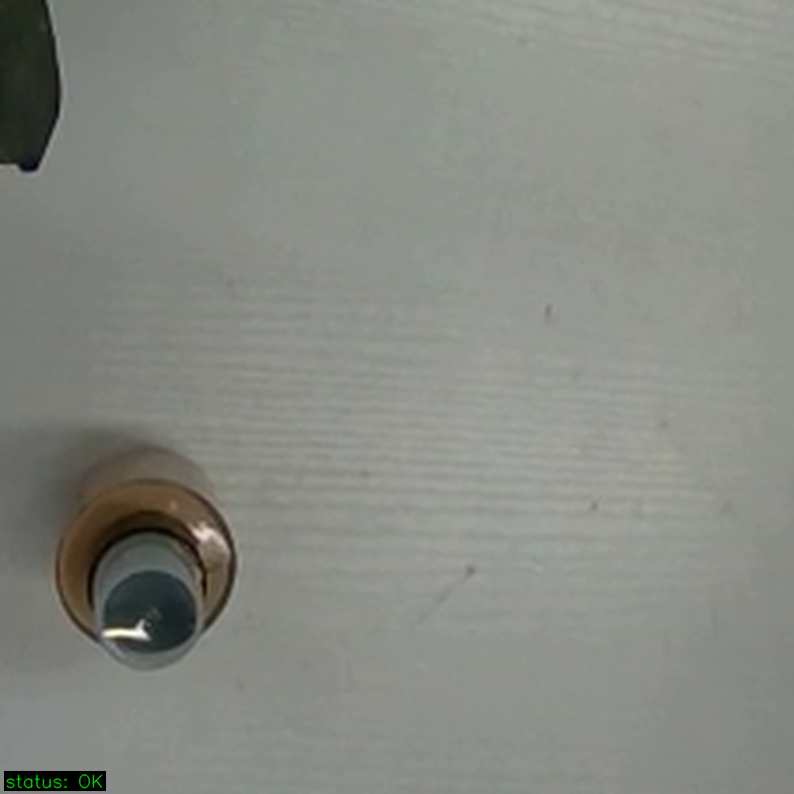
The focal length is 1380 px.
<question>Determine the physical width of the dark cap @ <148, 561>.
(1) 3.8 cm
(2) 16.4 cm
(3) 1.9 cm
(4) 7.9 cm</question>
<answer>(3) 1.9 cm</answer>
